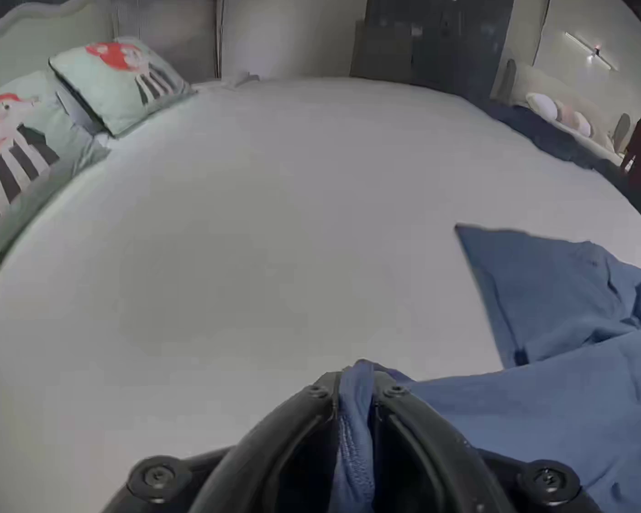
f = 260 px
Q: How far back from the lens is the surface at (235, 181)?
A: 27.8 cm.
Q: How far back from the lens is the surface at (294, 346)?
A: 14.6 cm.
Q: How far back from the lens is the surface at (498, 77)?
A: 191.7 cm.
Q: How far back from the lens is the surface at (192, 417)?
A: 11.5 cm.
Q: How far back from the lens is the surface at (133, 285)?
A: 17.8 cm.
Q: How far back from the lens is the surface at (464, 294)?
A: 16.8 cm.
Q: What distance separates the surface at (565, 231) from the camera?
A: 23.0 cm.
